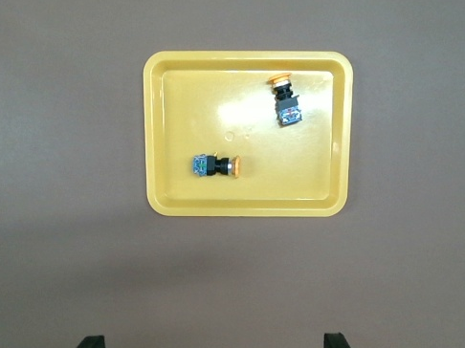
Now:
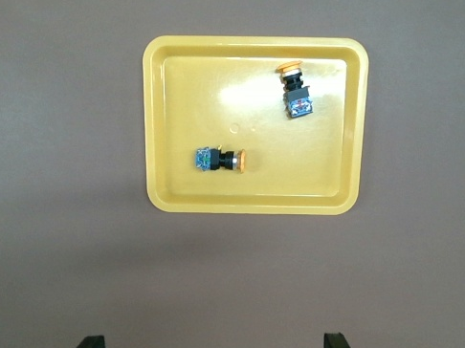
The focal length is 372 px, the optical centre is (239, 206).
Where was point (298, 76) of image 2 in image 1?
[288, 86]
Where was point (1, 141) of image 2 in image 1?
[9, 150]
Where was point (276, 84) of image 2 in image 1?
[268, 94]
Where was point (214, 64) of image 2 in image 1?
[210, 77]
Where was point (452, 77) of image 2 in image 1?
[432, 86]
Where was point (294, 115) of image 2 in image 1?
[284, 123]
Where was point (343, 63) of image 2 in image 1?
[330, 74]
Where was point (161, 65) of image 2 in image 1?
[160, 78]
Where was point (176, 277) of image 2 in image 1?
[175, 280]
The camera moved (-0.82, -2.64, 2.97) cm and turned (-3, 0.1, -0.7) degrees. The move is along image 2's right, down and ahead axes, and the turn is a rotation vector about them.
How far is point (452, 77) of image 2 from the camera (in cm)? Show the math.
In image 1: (432, 86)
Lens distortion: small
With the camera's turn undone = (432, 86) rotated by (3, -0.1, 0.7) degrees = (436, 67)
Parallax in x = 436 - 452 = -16 px
Pixels from centre = 436 - 239 = 197 px
Depth = (focal length * move right - pixels from centre * move ahead) / parallax = (372 * (-0.82) - 197 * 2.97) / (-16) = (-305.04 - 585.09) / (-16) = -890.13 / (-16) = 55.6 cm
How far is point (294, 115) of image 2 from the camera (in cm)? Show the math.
In image 1: (284, 123)
Lens distortion: small
With the camera's turn undone = (284, 123) rotated by (3, -0.1, 0.7) degrees = (285, 103)
Parallax in y = 103 - 115 = -12 px
Pixels from centre = 103 - 206 = -103 px
Depth = (focal length * move down - pixels from centre * move ahead) / parallax = (372 * (-2.64) - (-103) * 2.97) / (-12) = (-982.08 - (-305.91)) / (-12) = -676.17 / (-12) = 56.3 cm
